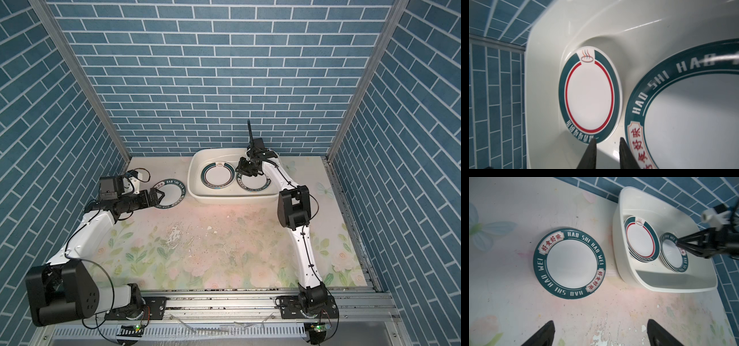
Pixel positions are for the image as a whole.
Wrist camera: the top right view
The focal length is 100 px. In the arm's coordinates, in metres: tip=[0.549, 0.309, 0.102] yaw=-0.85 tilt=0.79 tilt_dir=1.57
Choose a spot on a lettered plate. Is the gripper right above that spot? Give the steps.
Lettered plate: pixel (688, 117)
Going straight down, the gripper lands at: (630, 123)
Error right in the image ≈ 0.069 m
Error up in the image ≈ 0.018 m
Image right, in the arm's axes = (cos(yaw), sin(yaw)) = (cos(-0.85), sin(-0.85)) = (0.660, -0.751)
Image up, in the arm's axes = (-sin(yaw), cos(yaw)) = (0.751, 0.660)
Move = error right · image right + error up · image up = 0.069 · (0.660, -0.751) + 0.018 · (0.751, 0.660) = (0.059, -0.040) m
Goal = tip + move = (0.549, 0.309) + (0.059, -0.040) = (0.608, 0.269) m
Distance to move = √(0.059² + (-0.040)²) = 0.071 m
Lined up (within 0.02 m)? 0.071 ≥ 0.02, so no
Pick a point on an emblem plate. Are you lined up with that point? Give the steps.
Emblem plate: pixel (589, 96)
Going straight down, the gripper lands at: (630, 123)
Error right in the image ≈ -0.088 m
Error up in the image ≈ 0.035 m
Image right, in the arm's axes = (cos(yaw), sin(yaw)) = (cos(-0.85), sin(-0.85)) = (0.660, -0.751)
Image up, in the arm's axes = (-sin(yaw), cos(yaw)) = (0.751, 0.660)
Move = error right · image right + error up · image up = -0.088 · (0.660, -0.751) + 0.035 · (0.751, 0.660) = (-0.032, 0.089) m
Goal = tip + move = (0.549, 0.309) + (-0.032, 0.089) = (0.517, 0.398) m
Distance to move = √((-0.032)² + 0.089²) = 0.095 m
Lined up (within 0.02 m)? 0.095 ≥ 0.02, so no
